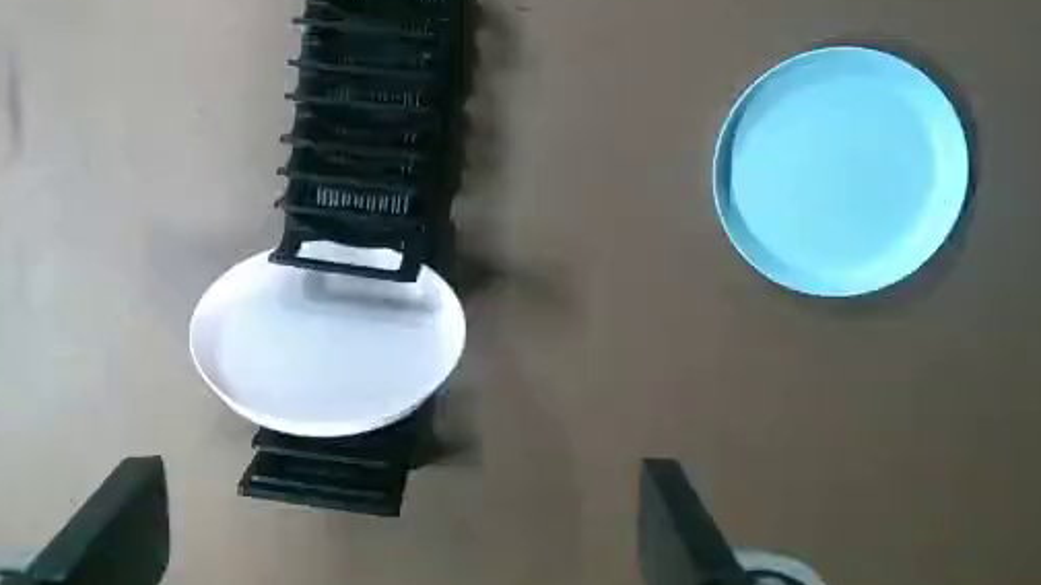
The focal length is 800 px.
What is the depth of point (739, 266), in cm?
61.7
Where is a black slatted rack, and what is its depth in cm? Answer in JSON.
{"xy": [374, 141], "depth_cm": 58.2}
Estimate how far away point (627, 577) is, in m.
0.646
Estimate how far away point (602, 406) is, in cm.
63.4
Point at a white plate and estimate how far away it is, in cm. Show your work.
Pixel: (842, 151)
Opposite edges: (714, 171), (967, 171)
Size in pixels = 967 - 714 = 253 px
Actual size ≈ 18.3 cm
Depth = focal length × actual size / size in pixels = 800 × 18.3 / 253 = 57.9 cm
